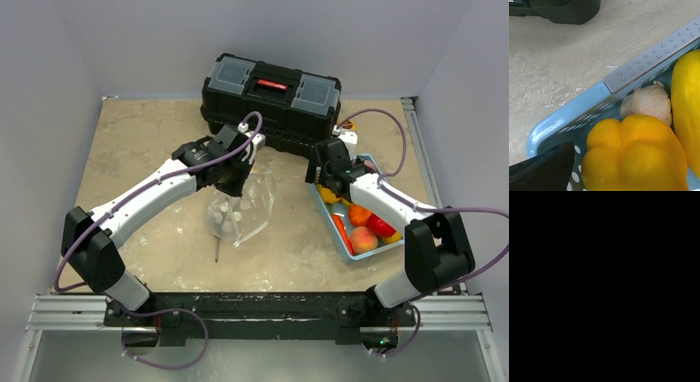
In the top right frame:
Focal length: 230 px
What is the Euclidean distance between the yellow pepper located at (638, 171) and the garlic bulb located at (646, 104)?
6.2 cm.
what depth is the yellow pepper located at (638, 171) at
12.2 cm.
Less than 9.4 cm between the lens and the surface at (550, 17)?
No.
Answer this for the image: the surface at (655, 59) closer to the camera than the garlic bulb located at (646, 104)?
Yes.
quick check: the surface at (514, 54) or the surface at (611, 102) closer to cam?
The surface at (611, 102).
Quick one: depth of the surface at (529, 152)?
14.4 cm.
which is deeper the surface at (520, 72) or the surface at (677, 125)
The surface at (520, 72).
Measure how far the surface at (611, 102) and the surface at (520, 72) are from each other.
11.2 cm.
